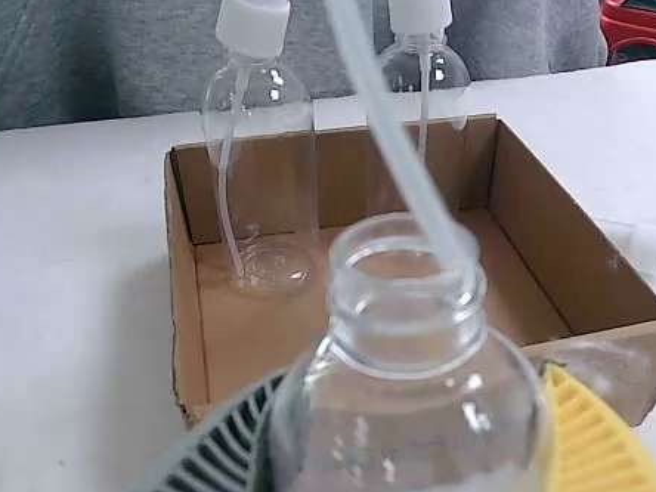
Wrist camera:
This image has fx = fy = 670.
Measured from the camera, pixel <79, 275> is 0.32 m away.
From the viewpoint of this photo, pixel <591, 290> is 0.25 m away.
Pixel <34, 12> has a depth from the camera of 0.42 m.
In terms of distance to the camera, between pixel <588, 337> and pixel <560, 271> the larger belongs to pixel <560, 271>.
From the viewpoint of this photo, pixel <578, 65> is 0.51 m away.
Pixel <118, 19> is at a depth of 0.42 m.
